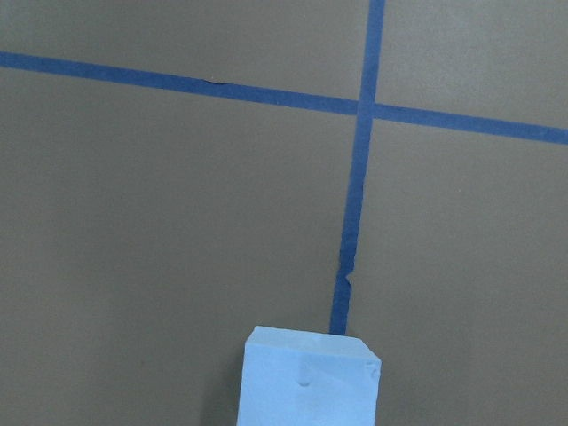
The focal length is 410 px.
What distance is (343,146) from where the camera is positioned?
25.1 centimetres

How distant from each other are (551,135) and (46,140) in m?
0.311

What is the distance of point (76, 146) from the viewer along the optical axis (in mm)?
252

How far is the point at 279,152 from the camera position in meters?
0.251

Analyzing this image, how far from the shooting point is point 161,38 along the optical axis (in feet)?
0.857

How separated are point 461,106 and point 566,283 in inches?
4.79

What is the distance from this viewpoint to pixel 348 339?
225 mm

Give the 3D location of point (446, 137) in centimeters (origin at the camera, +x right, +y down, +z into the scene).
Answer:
(10.0, -4.6, 25.1)

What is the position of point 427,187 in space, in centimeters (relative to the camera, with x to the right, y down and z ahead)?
(8.6, -1.4, 24.7)

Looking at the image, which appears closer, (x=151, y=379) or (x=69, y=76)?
(x=151, y=379)

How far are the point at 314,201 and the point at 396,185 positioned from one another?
0.166ft

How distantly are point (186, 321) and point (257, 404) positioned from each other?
82 millimetres

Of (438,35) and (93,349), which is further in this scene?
(438,35)

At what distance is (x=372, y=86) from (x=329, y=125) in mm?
37

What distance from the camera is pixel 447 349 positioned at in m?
0.234

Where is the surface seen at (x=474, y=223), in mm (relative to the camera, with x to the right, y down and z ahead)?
(113, 7, 244)

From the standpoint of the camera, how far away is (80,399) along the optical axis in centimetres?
23.2

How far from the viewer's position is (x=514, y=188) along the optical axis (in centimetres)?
24.6

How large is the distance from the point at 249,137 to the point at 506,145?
6.18 inches

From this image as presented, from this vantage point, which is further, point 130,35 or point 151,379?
point 130,35

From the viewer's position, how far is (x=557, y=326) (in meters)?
0.235
